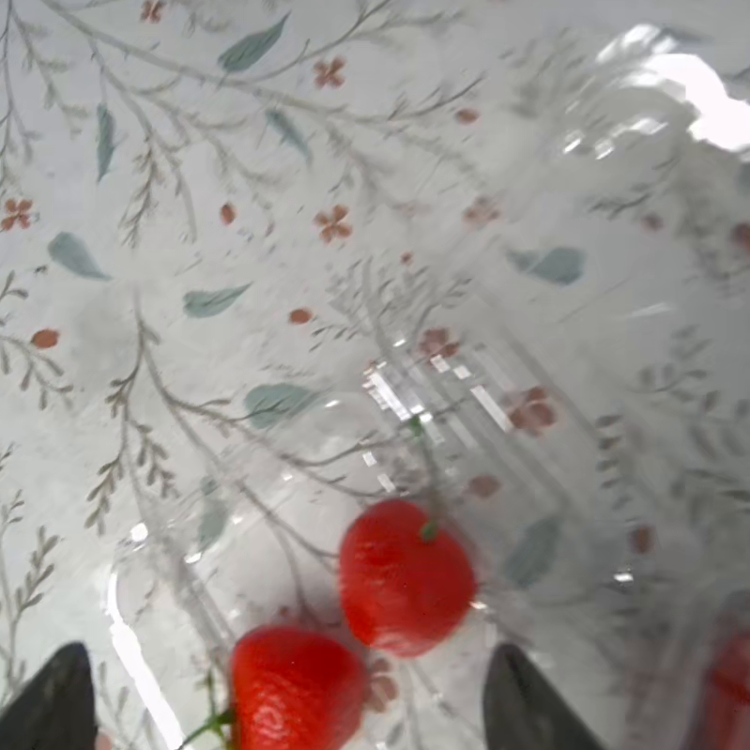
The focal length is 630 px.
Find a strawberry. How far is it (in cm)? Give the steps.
Pixel: (403, 559)
Opposite edges: (351, 629), (448, 532)
Span in the image = sqrt((448 - 351)^2 + (629 - 532)^2) = 137 px
True span ≈ 3.9 cm
Depth = focal length * true span / span in the image = 630 * 3.9 / 137 = 17.9 cm
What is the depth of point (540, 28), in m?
0.249
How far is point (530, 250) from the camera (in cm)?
22.7
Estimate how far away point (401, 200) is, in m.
0.239
